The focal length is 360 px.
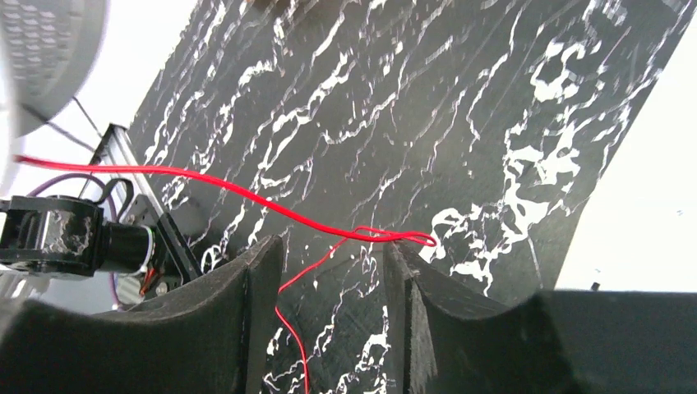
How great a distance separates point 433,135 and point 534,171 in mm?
78

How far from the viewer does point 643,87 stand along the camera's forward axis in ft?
0.667

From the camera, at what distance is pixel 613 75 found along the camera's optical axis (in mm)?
213

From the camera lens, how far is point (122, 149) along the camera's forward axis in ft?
2.007

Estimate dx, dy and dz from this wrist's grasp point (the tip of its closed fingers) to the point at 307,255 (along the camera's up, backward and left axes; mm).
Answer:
(-31, -166, 29)

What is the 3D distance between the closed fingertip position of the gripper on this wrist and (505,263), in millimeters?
131

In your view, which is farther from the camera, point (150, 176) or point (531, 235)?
point (150, 176)

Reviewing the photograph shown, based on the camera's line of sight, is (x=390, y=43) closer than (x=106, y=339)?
No

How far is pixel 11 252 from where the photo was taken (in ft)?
1.099

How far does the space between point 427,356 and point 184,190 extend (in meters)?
0.454

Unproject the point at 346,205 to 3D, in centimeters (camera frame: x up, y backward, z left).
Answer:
(-0.4, -30.5, 0.2)

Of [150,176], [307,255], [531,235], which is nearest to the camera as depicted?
[531,235]

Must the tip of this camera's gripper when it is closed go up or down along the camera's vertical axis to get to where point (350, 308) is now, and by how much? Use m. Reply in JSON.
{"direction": "down", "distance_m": 0.066}

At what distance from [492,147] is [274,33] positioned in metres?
0.311

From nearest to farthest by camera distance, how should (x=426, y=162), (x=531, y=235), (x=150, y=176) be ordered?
(x=531, y=235) < (x=426, y=162) < (x=150, y=176)

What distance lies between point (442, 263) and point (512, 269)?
0.045 meters

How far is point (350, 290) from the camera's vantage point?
0.282m

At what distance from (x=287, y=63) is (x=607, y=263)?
35.2cm

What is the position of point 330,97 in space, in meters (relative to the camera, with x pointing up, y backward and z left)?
(0.101, -0.348, 0.019)

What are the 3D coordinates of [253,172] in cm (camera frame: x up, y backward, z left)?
(3.0, -38.7, 10.4)

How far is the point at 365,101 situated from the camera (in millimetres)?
321

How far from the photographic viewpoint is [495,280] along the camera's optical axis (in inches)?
8.80

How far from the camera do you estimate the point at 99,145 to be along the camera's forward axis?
66.2 cm

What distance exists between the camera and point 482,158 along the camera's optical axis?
0.247 meters

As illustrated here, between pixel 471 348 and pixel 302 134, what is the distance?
0.325 metres

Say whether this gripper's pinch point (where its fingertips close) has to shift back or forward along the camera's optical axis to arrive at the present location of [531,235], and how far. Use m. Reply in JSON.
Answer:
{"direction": "forward", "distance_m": 0.069}
